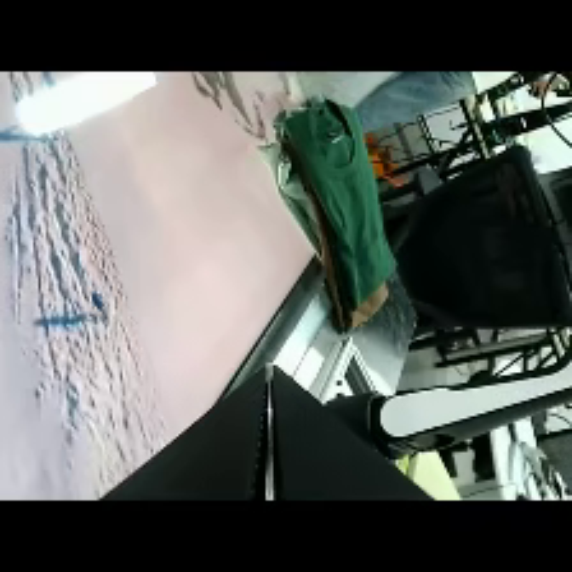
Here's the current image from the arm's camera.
(1) How much extra distance from the camera does pixel x=151, y=190 have compared with pixel x=19, y=159? Tell me briefly.
Solution: Something like 14.4 cm.
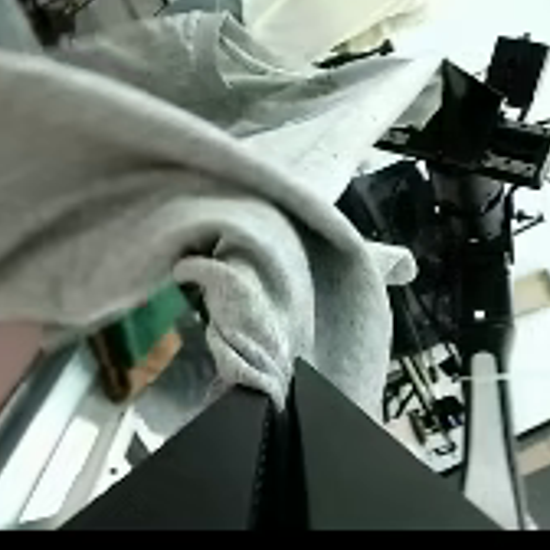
(2) How much extra distance from the camera does pixel x=505, y=27 have compared with pixel x=34, y=446? Tell me briefly.
Solution: Something like 340.3 cm.
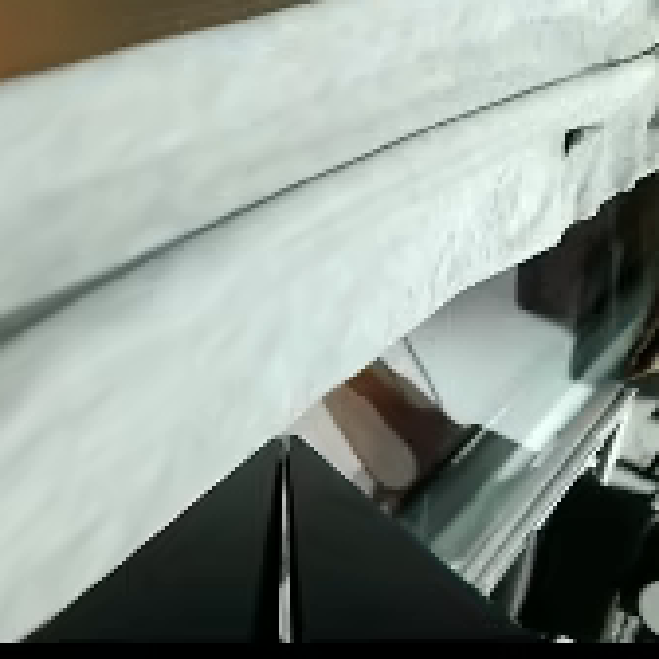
(3) How much extra distance from the camera does pixel x=574, y=551 have compared with pixel x=460, y=425? Tell me briefly.
Solution: Something like 17.4 cm.
